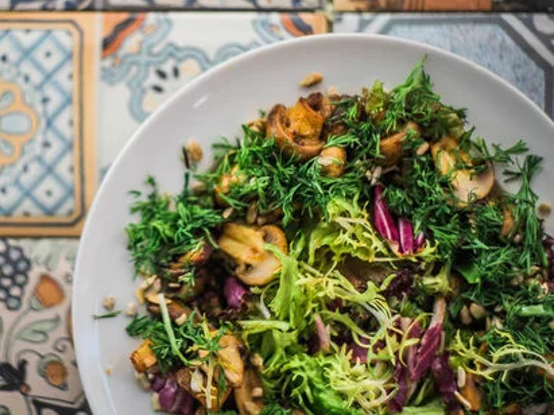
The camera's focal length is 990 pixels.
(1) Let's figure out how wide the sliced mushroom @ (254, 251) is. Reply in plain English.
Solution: I'd put it at 3.1 cm.
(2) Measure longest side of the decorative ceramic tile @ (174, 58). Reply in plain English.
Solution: Maybe 11.7 cm.
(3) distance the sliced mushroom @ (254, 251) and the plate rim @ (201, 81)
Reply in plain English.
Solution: Somewhere around 8.0 cm.
